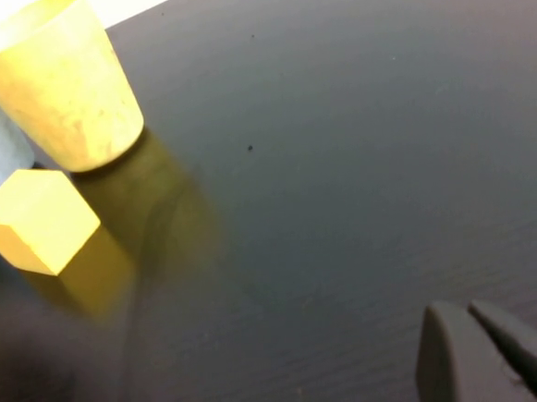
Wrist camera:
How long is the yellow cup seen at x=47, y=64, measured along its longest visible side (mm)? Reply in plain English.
A ruler laid along the yellow cup seen at x=47, y=64 would read about 95 mm.
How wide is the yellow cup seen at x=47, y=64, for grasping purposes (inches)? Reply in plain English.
The physical width of the yellow cup seen at x=47, y=64 comes out to 2.2 in.
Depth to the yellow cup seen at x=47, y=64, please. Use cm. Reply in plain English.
Relative to the camera, the yellow cup seen at x=47, y=64 sits at a depth of 24.1 cm.
